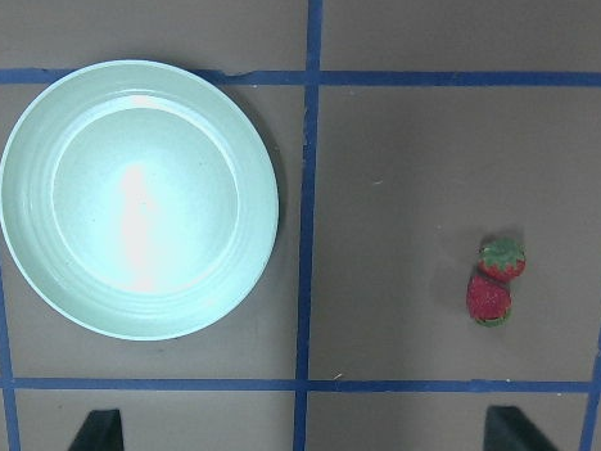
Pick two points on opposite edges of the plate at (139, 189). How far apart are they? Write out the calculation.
Real size ~ 19.7 cm
Edge pixels: (138, 61), (138, 339)
Size in pixels = 339 - 61 = 278 px
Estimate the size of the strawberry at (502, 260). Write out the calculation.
Real size ~ 3.1 cm
Edge pixels: (479, 260), (524, 260)
Size in pixels = 524 - 479 = 45 px
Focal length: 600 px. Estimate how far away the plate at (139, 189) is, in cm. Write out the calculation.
Depth = focal length * real size / size in pixels = 600 * 19.7 / 278 = 42.5 cm
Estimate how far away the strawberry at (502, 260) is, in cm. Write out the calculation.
Depth = focal length * real size / size in pixels = 600 * 3.1 / 45 = 41.3 cm
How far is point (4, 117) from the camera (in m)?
0.43
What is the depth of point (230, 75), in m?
0.42
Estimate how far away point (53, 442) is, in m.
0.50
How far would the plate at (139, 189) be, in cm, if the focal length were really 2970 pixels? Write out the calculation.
Depth = focal length * real size / size in pixels = 2970 * 19.7 / 278 = 210.5 cm
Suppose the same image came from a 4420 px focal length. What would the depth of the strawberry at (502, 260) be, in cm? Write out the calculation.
Depth = focal length * real size / size in pixels = 4420 * 3.1 / 45 = 304.5 cm
